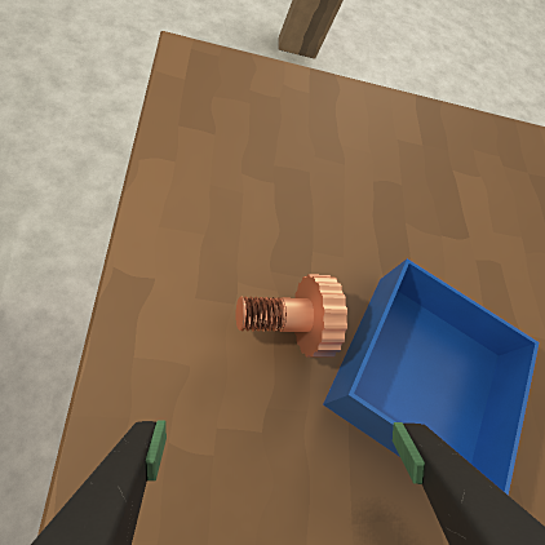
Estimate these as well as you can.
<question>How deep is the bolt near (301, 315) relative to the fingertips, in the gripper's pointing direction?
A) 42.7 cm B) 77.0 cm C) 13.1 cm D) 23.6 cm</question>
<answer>C)</answer>
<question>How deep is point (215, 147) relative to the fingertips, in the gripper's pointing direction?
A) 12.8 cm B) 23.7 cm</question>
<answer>B)</answer>
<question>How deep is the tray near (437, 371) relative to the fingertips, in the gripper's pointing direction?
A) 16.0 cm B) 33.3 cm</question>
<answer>A)</answer>
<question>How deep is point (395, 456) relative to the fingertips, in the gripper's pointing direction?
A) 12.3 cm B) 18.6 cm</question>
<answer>A)</answer>
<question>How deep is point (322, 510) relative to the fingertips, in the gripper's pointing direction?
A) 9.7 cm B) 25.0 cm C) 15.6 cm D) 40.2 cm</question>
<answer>A)</answer>
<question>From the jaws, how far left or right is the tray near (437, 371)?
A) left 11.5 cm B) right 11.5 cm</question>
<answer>B)</answer>
